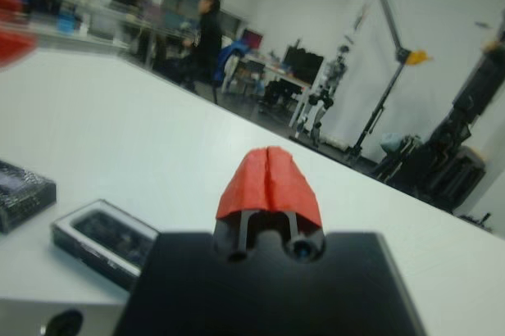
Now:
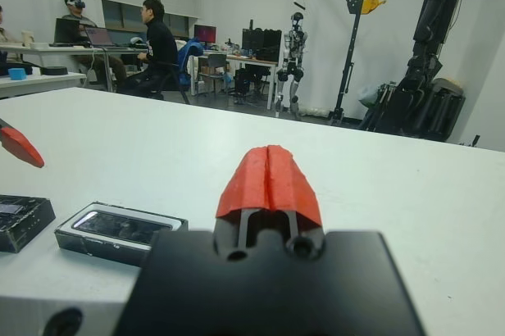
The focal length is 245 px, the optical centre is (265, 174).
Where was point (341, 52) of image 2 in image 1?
[375, 94]
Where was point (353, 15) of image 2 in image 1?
[398, 64]
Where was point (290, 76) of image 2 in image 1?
[320, 102]
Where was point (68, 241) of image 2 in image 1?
[62, 238]
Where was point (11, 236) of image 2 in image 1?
[4, 215]
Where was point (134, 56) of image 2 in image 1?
[179, 40]
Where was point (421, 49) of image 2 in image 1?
[458, 115]
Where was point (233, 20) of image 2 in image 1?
[282, 33]
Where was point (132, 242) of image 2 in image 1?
[127, 263]
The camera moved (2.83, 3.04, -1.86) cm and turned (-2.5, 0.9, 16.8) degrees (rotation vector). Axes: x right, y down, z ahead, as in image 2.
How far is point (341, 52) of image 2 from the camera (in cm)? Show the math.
In image 1: (375, 94)
Lens distortion: small
Without the rotation = (375, 94) rotated by (2.5, -0.9, -16.8) degrees = (343, 54)
Parallax in x = 343 − 341 = 2 px, too small to triangulate
Depth ≈ 300.3 cm
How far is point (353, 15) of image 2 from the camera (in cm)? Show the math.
In image 1: (398, 64)
Lens distortion: small
Without the rotation = (398, 64) rotated by (2.5, -0.9, -16.8) degrees = (357, 18)
Parallax in x = 357 − 353 = 4 px, too small to triangulate
Depth ≈ 281.3 cm
